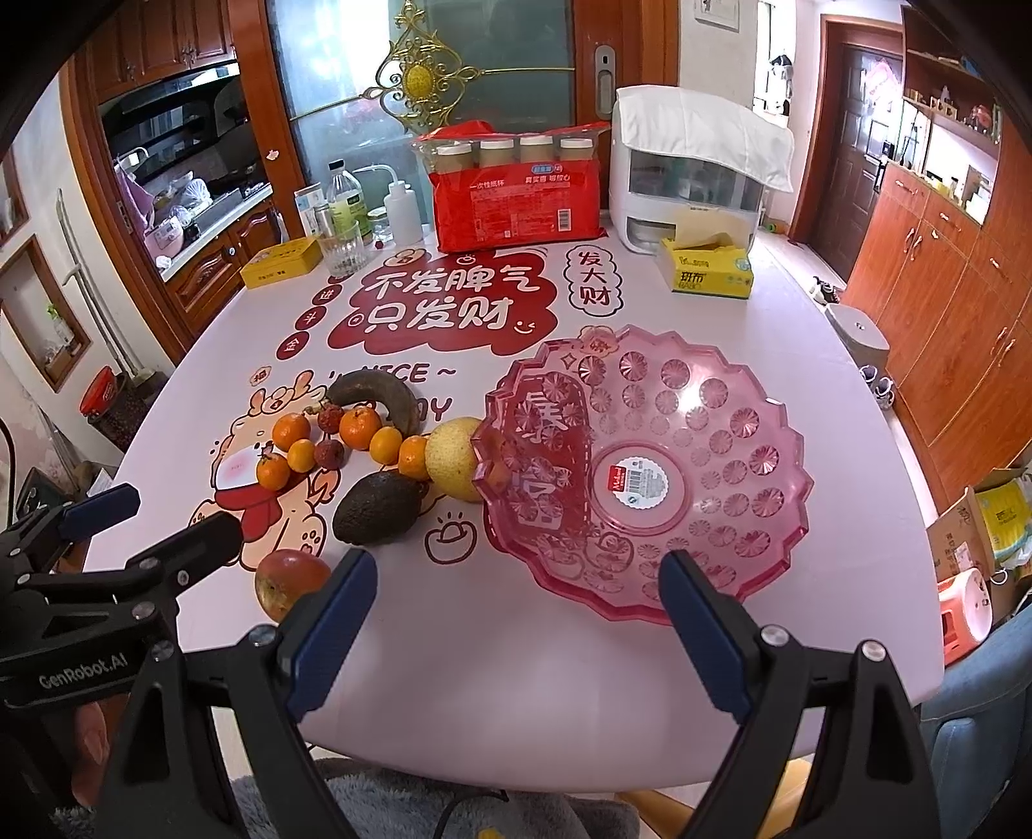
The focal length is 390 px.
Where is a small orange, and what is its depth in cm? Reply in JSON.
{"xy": [360, 423], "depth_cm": 36.5}
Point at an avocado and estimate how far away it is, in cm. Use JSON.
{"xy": [378, 508], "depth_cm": 29.9}
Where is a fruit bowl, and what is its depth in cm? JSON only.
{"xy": [629, 446], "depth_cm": 36.6}
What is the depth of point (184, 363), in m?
0.541
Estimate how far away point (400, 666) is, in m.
0.262
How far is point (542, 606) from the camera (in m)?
0.288
